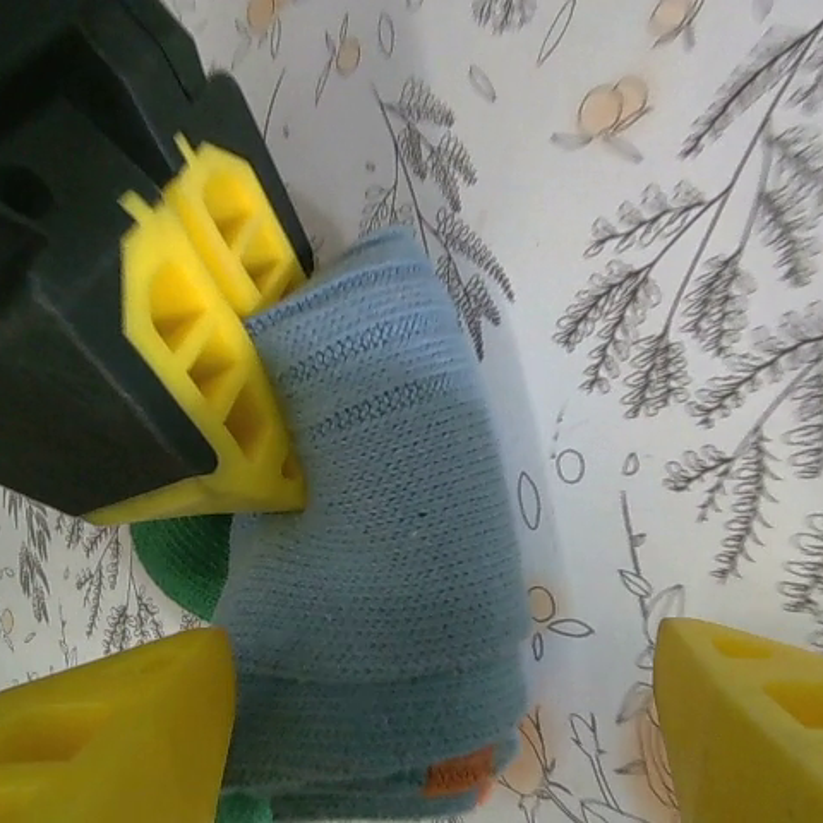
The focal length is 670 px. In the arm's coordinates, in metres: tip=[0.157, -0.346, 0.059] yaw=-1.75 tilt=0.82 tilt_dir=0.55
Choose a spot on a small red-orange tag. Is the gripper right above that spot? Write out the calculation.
Small red-orange tag: pixel (456, 775)
Spot straight below the gripper: (496, 637)
Offset right in the picture ≈ -0.005 m
Offset up in the picture ≈ -0.021 m
Picture right, in the arm's axes = (cos(yaw), sin(yaw)) = (cos(-1.75), sin(-1.75)) = (-0.178, -0.984)
Picture up, in the arm's axes = (-sin(yaw), cos(yaw)) = (0.984, -0.178)
Move = offset right × picture right + offset up × picture up = -0.005 × (-0.178, -0.984) + (-0.021) × (0.984, -0.178) = (-0.020, 0.009) m
New position = tip + move = (0.157, -0.346) + (-0.020, 0.009) = (0.137, -0.337) m
Distance to move = √((-0.020)² + 0.009²) = 0.022 m
Lined up (within 0.02 m)? 0.022 ≥ 0.02, so no
